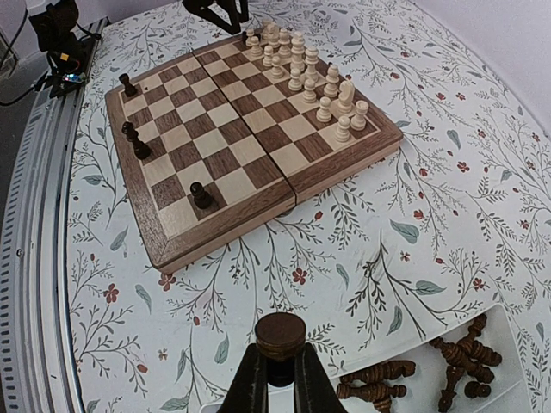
**How far into the scene is point x=489, y=255, counting from the camera? [millimetres]**
252 mm

**what depth is point x=207, y=142 at
[millimetres]**
297 mm

**Would you say point x=334, y=298 sits under 100 mm away from the camera? Reply YES or NO.**
NO

**Depth estimate for point x=216, y=249, please. [millimetres]**
266 mm

**Say how far point x=489, y=255 is from point x=449, y=99. [millimetres]**
236 mm

